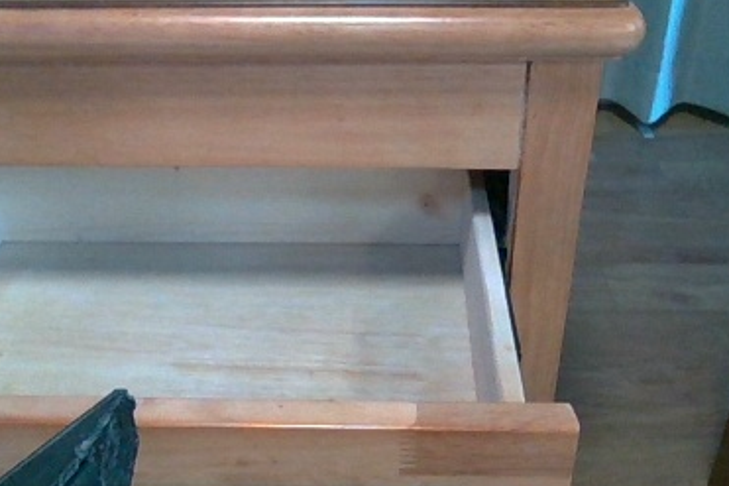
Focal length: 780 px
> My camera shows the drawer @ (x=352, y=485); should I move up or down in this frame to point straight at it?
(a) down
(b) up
a
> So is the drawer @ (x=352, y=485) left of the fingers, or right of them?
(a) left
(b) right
a
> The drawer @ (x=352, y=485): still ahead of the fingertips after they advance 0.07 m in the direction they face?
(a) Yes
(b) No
a
